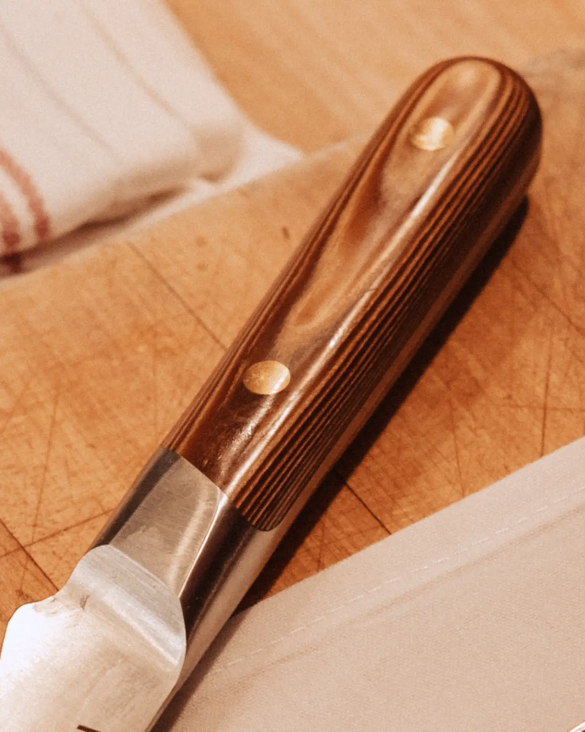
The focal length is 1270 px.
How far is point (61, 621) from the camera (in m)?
0.205
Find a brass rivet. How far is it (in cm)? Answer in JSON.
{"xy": [267, 377], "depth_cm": 21.8}
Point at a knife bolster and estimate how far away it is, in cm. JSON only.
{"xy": [190, 545], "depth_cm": 20.4}
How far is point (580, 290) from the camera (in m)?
0.264
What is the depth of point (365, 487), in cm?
23.9
